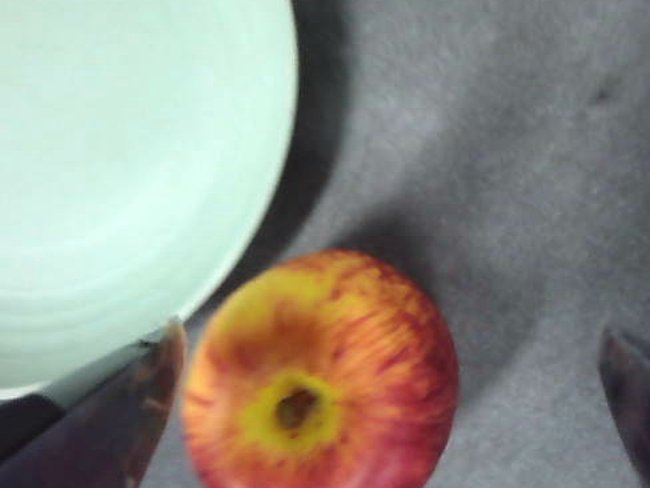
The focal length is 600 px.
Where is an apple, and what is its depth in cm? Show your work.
Pixel: (320, 402)
Opposite edges: (203, 482), (438, 309)
Span in pixels = sqrt((438 - 203)^2 + (482 - 309)^2) = 292 px
Real span ≈ 7.0 cm
Depth = focal length * real span / span in pixels = 600 * 7.0 / 292 = 14.4 cm
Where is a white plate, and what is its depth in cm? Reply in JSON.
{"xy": [131, 55], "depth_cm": 20.5}
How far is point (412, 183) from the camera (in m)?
0.201
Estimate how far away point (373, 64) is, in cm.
20.3
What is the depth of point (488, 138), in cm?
19.9
